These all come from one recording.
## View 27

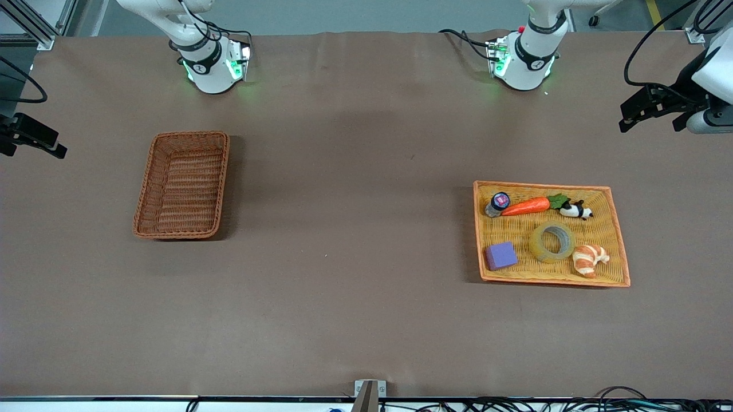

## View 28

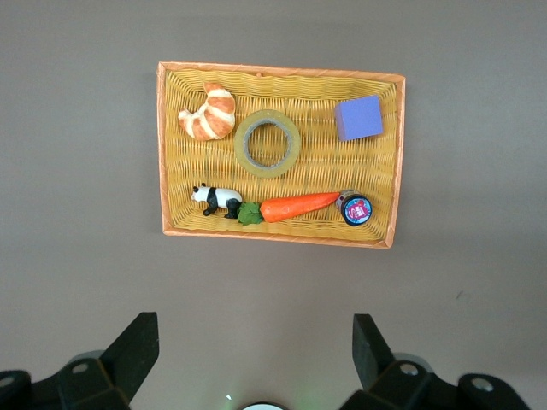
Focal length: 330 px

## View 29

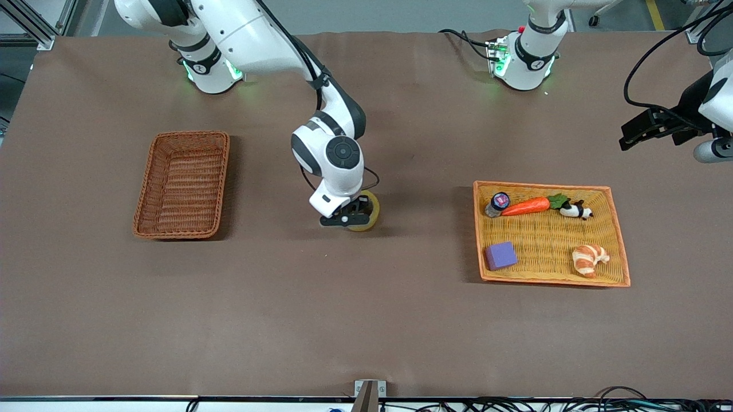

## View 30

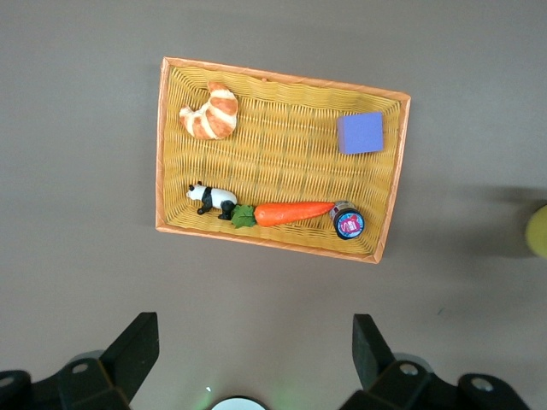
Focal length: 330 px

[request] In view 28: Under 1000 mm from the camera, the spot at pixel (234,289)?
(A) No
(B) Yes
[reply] B
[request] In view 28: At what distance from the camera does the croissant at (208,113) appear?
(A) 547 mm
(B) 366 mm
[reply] A
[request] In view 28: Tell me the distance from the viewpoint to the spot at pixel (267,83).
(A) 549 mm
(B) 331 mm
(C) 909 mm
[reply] A
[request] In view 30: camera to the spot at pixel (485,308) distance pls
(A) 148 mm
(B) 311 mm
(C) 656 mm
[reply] C
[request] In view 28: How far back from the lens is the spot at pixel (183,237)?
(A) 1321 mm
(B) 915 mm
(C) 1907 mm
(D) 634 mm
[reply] D
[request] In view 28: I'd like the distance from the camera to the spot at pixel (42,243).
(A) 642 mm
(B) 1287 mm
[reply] A
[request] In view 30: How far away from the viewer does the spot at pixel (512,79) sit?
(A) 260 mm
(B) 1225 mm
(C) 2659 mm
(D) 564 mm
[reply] D
